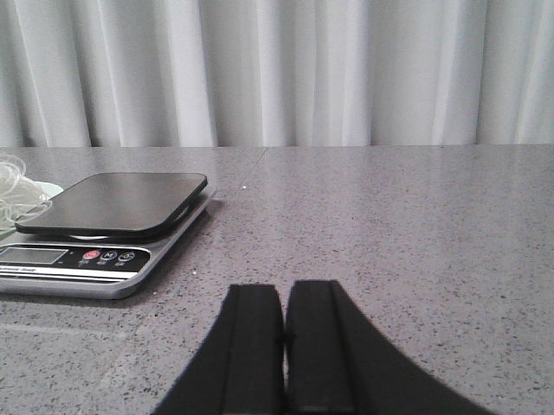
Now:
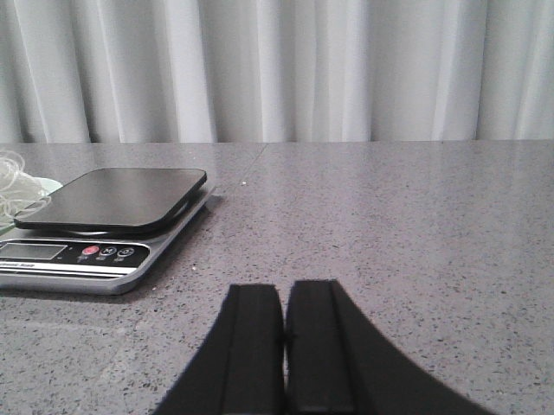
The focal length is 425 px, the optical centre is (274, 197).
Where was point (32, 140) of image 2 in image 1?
[33, 144]
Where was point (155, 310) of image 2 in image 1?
[155, 315]
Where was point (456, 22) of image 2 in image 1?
[455, 27]
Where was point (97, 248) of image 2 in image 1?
[98, 253]
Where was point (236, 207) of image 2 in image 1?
[237, 211]
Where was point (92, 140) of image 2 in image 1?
[92, 144]
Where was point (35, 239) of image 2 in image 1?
[37, 244]
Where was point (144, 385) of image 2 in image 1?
[144, 389]
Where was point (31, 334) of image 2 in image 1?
[32, 338]
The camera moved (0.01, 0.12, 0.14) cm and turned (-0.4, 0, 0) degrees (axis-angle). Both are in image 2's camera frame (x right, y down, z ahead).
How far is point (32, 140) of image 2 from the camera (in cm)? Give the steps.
In image 1: (33, 144)
Lens distortion: small
With the camera's turn undone = (33, 144) rotated by (0.4, 0, 0) degrees = (33, 141)
Parallax in x = 33 - 32 = 1 px, too small to triangulate
Depth by eye ≈ 84.1 cm
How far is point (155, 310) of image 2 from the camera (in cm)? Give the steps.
In image 1: (155, 315)
Lens distortion: small
With the camera's turn undone = (155, 315) rotated by (0.4, 0, 0) degrees = (155, 312)
Parallax in y = 312 - 310 = 2 px, too small to triangulate
Depth by eye ≈ 30.2 cm
